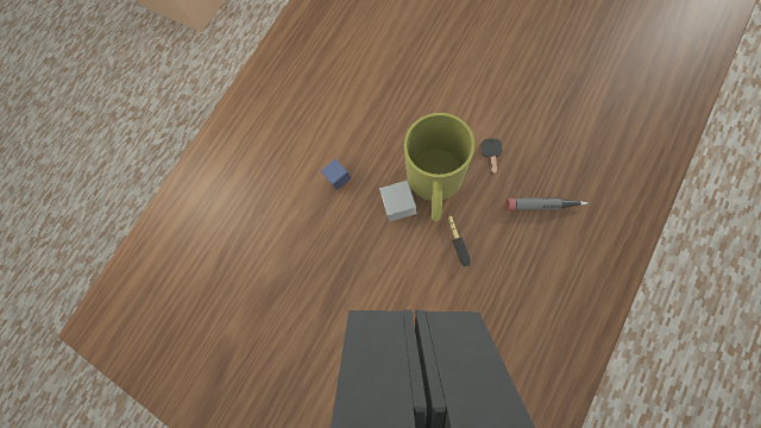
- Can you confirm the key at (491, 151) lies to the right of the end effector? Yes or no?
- Yes
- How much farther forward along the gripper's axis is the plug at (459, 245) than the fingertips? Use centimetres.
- 28.9cm
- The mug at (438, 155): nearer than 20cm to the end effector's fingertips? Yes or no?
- No
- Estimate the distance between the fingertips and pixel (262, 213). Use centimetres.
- 40.1cm
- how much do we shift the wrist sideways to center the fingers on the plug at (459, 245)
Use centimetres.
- Right by 8.7cm
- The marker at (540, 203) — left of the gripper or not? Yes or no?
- No
